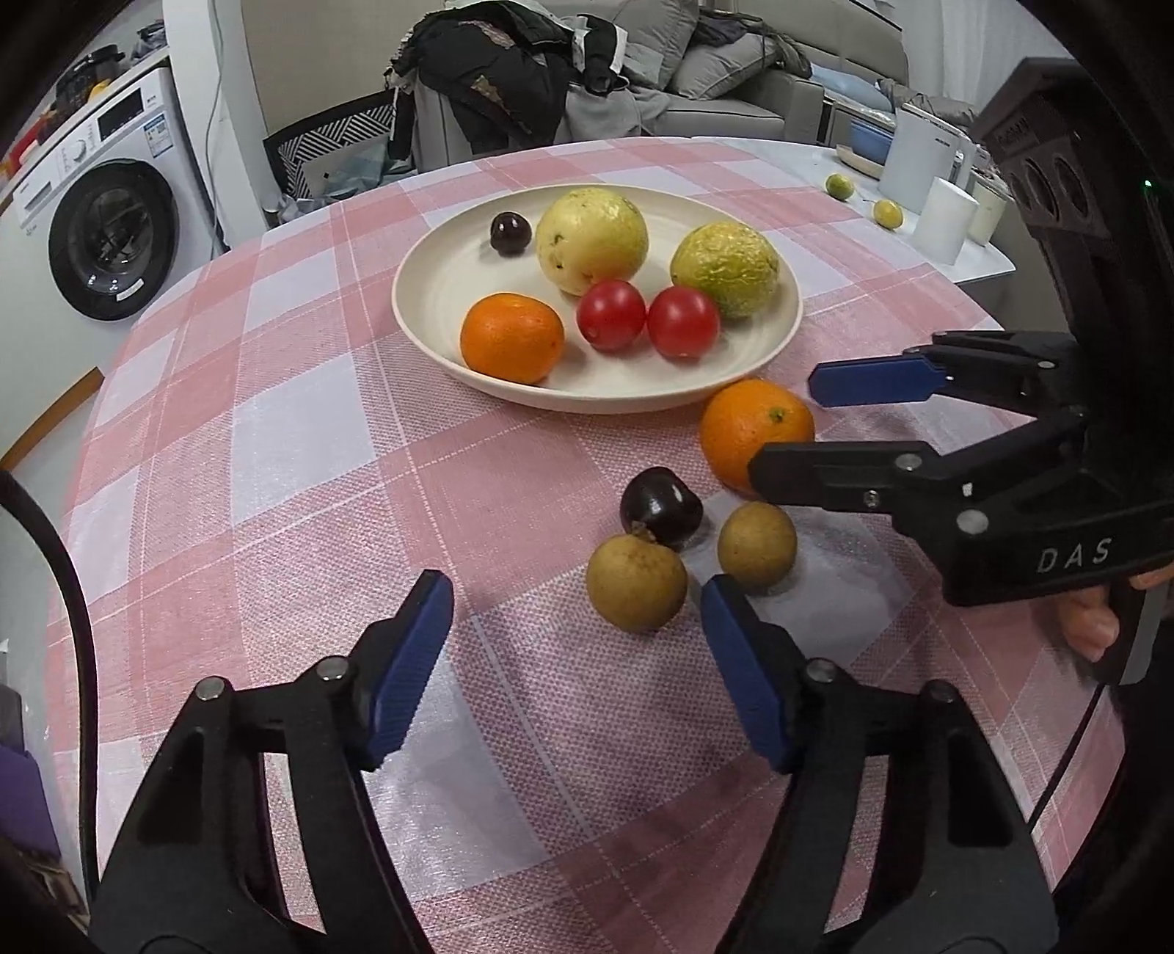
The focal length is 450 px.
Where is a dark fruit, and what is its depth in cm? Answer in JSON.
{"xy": [658, 508], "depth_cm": 13.0}
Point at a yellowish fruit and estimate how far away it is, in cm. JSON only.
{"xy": [756, 541], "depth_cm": 12.0}
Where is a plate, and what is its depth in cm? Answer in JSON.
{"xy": [450, 269], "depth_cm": 22.5}
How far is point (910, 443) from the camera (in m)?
0.093
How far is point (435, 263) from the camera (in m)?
0.219
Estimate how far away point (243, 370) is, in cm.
20.0
